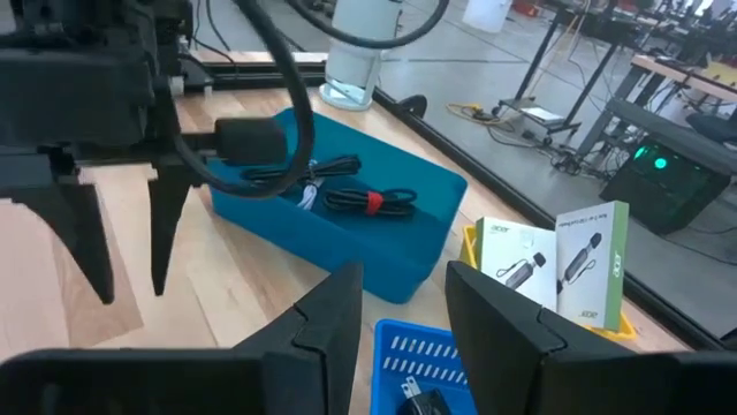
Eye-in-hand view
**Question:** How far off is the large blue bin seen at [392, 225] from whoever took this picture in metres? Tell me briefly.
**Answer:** Close to 0.46 meters.

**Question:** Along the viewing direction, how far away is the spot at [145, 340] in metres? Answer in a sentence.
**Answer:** The camera is 0.28 meters from the spot at [145, 340].

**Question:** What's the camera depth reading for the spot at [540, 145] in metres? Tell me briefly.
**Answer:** Looks like 3.03 meters.

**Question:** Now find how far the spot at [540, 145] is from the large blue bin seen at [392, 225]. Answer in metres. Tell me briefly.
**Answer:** About 2.95 meters, straight-line.

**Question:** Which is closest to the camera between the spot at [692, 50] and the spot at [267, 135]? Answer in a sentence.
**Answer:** The spot at [267, 135] is closer.

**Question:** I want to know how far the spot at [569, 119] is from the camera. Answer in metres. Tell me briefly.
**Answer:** Maybe 3.09 meters.

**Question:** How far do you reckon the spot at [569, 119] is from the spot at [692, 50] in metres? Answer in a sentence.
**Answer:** The distance is about 0.85 meters.

